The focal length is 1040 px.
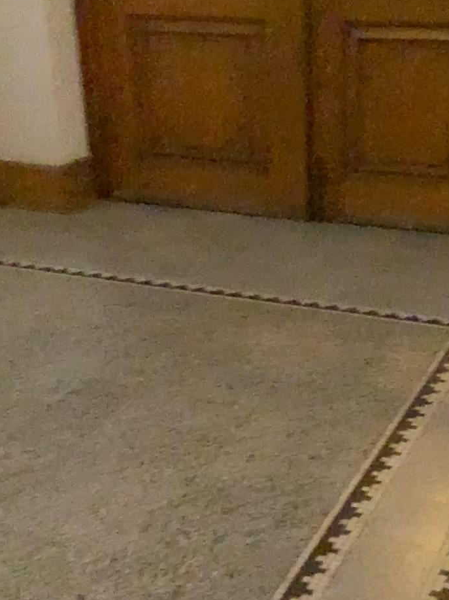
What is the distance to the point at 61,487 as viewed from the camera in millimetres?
2725

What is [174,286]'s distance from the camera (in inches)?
162

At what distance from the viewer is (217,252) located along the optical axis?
4472 millimetres

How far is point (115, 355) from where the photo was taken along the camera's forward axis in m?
3.50

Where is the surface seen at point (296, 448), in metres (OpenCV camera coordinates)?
(0.20, 0.41, 2.86)

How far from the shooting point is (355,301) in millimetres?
3873

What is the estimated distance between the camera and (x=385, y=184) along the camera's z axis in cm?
464

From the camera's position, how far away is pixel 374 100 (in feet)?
14.9

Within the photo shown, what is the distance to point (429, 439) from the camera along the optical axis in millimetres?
2878

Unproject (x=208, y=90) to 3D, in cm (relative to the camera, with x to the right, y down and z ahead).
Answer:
(-7, -98, 488)

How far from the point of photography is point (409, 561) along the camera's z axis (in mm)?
2348
